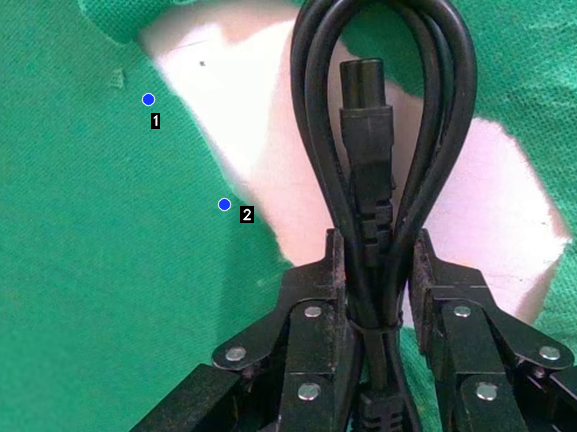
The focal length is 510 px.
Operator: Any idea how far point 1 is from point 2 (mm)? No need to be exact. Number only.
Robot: 46
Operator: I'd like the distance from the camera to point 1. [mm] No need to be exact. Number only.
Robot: 192
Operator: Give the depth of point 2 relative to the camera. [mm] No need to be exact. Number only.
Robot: 194
